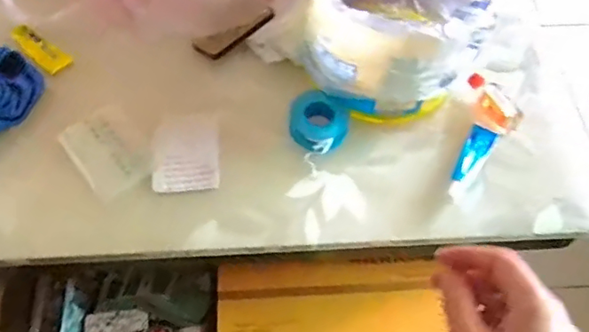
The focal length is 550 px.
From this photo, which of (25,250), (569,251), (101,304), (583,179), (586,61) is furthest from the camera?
(586,61)

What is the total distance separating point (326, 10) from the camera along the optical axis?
1.445 ft

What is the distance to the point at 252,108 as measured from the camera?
505 millimetres

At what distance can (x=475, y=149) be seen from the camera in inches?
18.86

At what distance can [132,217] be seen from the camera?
44.5 cm

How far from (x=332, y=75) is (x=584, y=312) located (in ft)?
2.694

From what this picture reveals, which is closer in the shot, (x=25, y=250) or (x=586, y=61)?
(x=25, y=250)

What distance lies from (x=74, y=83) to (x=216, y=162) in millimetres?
155

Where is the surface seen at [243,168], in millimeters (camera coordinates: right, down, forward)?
(-44, 2, 474)

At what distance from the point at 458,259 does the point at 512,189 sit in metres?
0.139

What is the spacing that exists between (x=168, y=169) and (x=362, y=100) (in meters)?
0.175

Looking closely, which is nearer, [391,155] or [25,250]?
[25,250]

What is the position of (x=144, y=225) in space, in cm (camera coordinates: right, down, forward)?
(-12.1, 4.7, 44.2)

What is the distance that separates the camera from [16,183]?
0.454 m

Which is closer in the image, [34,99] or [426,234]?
[426,234]

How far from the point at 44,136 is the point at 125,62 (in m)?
0.100

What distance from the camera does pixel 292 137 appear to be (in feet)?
1.594

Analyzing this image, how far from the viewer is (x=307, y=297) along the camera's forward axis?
59.2 cm

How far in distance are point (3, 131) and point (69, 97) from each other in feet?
0.204

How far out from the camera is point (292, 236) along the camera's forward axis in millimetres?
442

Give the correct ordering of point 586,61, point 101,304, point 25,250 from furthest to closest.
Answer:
point 586,61
point 101,304
point 25,250

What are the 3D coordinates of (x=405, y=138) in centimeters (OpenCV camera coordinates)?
(10.0, -2.5, 49.4)

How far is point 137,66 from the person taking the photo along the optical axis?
0.517m
